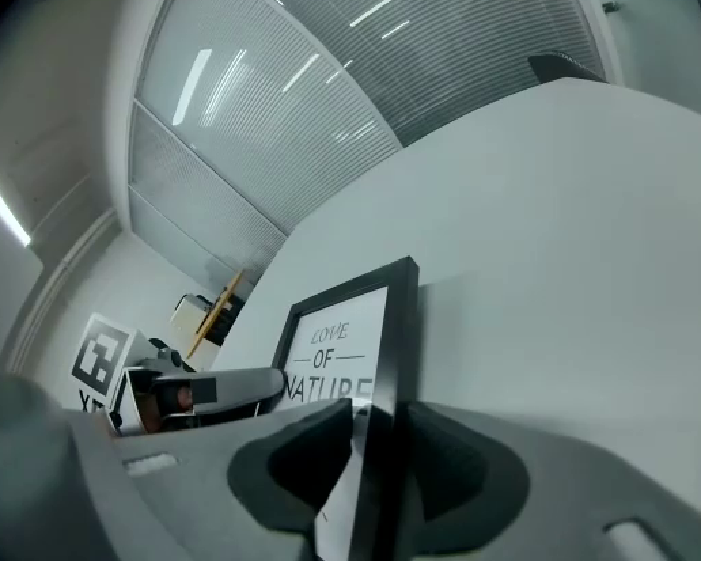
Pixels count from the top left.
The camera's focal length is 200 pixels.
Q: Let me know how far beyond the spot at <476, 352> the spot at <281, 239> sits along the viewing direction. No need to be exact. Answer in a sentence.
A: It's 1636 mm deeper.
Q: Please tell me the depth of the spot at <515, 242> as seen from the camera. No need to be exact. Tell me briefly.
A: 124 mm.
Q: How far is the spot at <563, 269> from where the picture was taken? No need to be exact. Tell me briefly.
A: Somewhere near 88 mm.
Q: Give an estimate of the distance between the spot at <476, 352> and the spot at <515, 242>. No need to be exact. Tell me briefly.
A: Around 89 mm, point to point.
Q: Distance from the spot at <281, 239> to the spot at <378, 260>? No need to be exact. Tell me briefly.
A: Estimated: 1657 mm.
